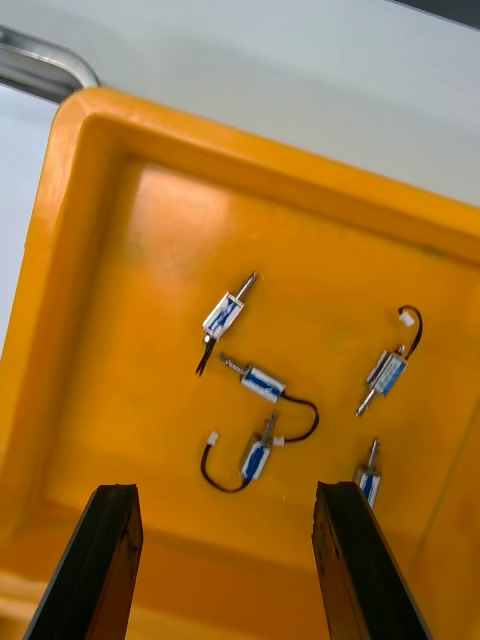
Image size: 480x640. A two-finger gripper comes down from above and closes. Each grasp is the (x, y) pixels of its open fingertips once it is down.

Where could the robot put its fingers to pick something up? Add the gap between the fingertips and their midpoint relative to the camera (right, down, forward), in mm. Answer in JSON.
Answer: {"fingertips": [[196, 305], [242, 332]], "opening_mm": 39, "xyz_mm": [-8, 6, 284]}

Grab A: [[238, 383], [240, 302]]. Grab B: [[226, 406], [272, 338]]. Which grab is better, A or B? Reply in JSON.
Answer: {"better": "B", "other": "slips"}

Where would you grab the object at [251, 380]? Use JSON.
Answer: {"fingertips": [[236, 394], [261, 351]]}

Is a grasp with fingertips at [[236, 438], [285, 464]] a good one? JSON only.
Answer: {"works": true}

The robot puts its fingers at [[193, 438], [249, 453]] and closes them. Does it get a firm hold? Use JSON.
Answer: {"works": false, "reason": "finger_hits_object"}

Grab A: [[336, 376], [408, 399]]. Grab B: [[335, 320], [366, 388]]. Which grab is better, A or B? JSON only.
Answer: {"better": "A", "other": "finger_hits_object"}

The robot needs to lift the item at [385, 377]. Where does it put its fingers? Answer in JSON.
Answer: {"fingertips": [[354, 371], [395, 393]]}

